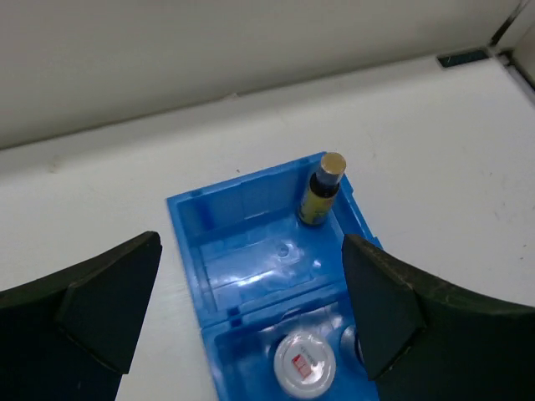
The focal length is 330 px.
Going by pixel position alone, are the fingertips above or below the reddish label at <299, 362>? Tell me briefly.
The fingertips appear above the reddish label at <299, 362> in the picture.
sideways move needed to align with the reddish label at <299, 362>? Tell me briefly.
43 millimetres right or so.
